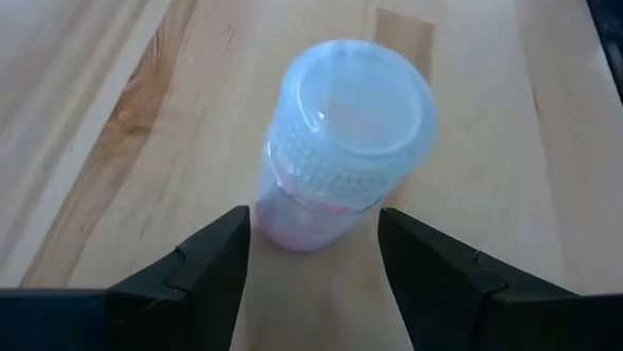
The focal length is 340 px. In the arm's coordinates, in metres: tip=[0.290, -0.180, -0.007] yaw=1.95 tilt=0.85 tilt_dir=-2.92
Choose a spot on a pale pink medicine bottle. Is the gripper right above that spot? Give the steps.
Pale pink medicine bottle: pixel (345, 140)
Going straight down, the gripper lands at: (320, 224)
Gap right in the picture ≈ -0.009 m (measured parallel to the ground, though from here the point appears right of the landing spot)
Gap up in the picture ≈ -0.001 m
Picture right, in the arm's axes = (cos(yaw), sin(yaw)) = (cos(1.95), sin(1.95)) = (-0.370, 0.929)
Picture up, in the arm's axes = (-sin(yaw), cos(yaw)) = (-0.929, -0.370)
Move = gap right · picture right + gap up · picture up = -0.009 · (-0.370, 0.929) + (-0.001) · (-0.929, -0.370) = (0.004, -0.008) m
Goal = tip + move = (0.290, -0.180) + (0.004, -0.008) = (0.294, -0.188) m
Length of the move = √(0.004² + (-0.008)²) = 0.009 m
Lined up (within 0.02 m)? 0.009 < 0.02, so yes
